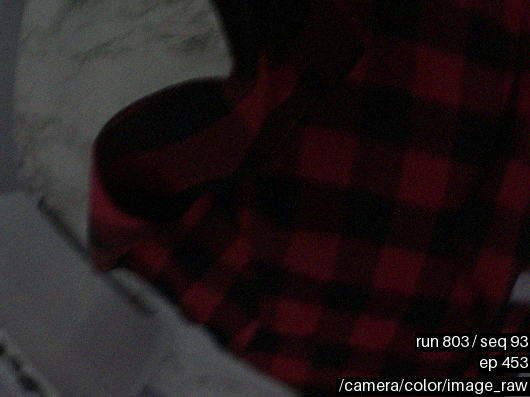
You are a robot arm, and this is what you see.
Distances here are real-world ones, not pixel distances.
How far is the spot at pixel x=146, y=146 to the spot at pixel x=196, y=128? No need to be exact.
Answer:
2 centimetres
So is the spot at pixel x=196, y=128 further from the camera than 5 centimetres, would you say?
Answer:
Yes
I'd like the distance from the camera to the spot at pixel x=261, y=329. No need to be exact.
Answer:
27 centimetres
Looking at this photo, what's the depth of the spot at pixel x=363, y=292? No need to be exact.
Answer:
23 centimetres
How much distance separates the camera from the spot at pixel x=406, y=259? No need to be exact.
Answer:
22 centimetres
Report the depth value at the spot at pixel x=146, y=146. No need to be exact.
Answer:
10 centimetres
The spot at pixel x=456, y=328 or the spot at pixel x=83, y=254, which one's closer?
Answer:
The spot at pixel x=456, y=328
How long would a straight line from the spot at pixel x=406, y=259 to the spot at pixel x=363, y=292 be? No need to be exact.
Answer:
5 centimetres
